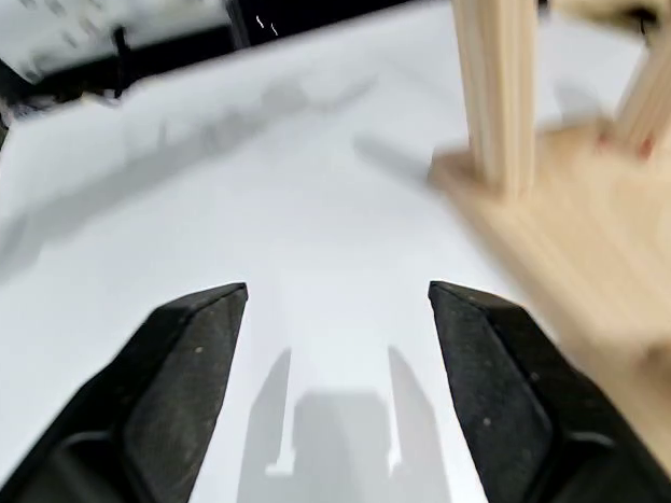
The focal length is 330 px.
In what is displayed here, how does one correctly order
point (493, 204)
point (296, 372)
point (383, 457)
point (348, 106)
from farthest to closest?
point (348, 106)
point (493, 204)
point (296, 372)
point (383, 457)

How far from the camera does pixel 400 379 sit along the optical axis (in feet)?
0.546

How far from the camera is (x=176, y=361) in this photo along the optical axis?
6.2 centimetres

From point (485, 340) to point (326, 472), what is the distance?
0.115 meters

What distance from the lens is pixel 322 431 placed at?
15.3cm

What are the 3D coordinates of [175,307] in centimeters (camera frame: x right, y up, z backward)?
(-3.6, -1.3, -7.3)

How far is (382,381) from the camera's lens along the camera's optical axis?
0.167m

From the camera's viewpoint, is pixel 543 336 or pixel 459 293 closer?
pixel 543 336

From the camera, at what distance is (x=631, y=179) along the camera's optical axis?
9.32 inches

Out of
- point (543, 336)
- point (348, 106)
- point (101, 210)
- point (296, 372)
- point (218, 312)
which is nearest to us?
point (543, 336)

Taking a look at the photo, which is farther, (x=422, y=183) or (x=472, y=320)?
(x=422, y=183)

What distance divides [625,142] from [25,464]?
0.370m

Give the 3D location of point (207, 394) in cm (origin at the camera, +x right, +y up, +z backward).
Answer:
(-3.0, -3.3, -7.4)

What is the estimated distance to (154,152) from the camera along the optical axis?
0.367 meters

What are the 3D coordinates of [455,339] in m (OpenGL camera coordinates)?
(0.031, -0.023, -0.083)

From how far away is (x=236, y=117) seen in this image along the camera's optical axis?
39.9cm

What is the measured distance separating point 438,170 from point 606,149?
131 mm

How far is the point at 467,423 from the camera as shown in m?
0.073

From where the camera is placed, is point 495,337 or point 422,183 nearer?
point 495,337

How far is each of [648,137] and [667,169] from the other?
2.8cm

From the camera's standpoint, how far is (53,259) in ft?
0.889

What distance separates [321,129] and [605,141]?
25.4 centimetres
